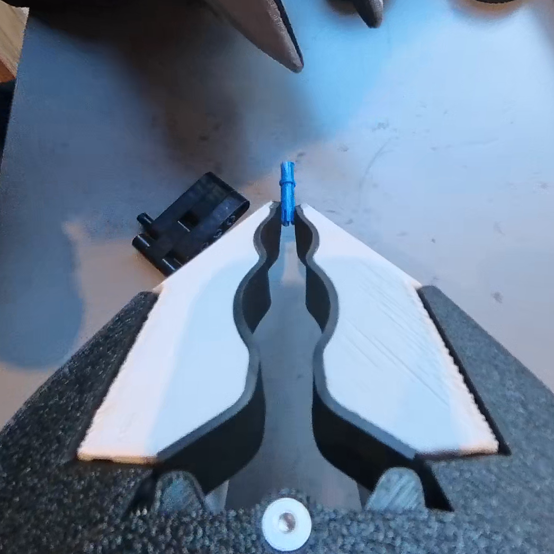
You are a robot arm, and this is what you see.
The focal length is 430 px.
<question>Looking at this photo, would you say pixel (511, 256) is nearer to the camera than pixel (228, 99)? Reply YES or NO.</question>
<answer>YES</answer>
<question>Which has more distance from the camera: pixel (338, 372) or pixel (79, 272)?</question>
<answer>pixel (79, 272)</answer>
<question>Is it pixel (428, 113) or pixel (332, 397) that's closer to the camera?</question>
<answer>pixel (332, 397)</answer>
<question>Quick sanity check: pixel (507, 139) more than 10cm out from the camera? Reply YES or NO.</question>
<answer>YES</answer>
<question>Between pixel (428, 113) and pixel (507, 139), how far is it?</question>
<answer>3.7cm</answer>
